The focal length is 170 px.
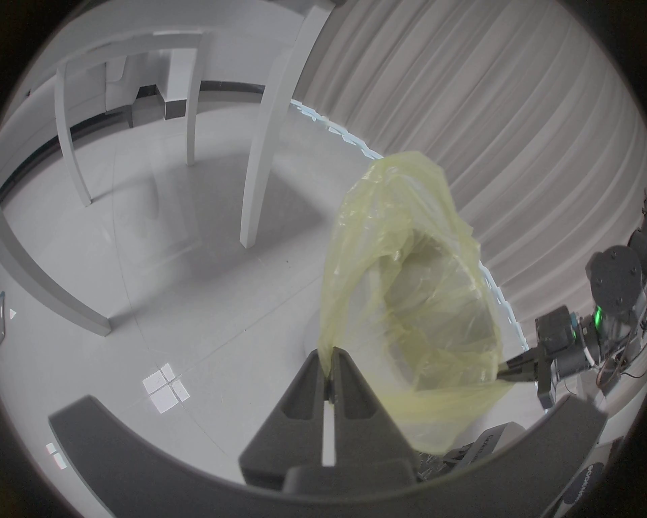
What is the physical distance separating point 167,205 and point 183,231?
104 millimetres

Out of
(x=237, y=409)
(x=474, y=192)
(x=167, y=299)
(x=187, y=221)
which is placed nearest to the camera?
(x=237, y=409)

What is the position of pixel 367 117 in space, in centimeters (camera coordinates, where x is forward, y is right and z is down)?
(110.3, 33.8, -111.4)

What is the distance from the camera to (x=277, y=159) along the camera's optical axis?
0.627 metres

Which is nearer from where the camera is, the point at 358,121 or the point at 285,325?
the point at 285,325

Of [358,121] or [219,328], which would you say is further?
[358,121]

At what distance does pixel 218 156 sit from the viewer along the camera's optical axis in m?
0.499

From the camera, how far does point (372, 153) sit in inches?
47.78

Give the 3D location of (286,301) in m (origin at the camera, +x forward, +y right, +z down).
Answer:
(0.341, -0.075, 0.083)

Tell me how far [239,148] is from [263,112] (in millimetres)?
547

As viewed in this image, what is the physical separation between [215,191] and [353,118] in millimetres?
1325

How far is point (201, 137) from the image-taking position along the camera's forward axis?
0.522 metres

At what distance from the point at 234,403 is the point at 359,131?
166.8cm

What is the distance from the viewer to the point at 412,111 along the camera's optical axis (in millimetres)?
905

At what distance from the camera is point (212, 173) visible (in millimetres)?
445

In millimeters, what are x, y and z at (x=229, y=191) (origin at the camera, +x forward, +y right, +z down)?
(435, -265, -193)

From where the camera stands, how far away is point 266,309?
0.316 m

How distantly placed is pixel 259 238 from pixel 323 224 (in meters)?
0.200

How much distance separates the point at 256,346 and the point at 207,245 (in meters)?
0.230

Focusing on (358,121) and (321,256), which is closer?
(321,256)

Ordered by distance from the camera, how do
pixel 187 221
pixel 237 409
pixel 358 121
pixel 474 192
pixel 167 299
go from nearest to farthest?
pixel 237 409, pixel 167 299, pixel 187 221, pixel 474 192, pixel 358 121

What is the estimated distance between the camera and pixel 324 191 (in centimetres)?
62.6

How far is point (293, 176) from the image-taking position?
59.7cm
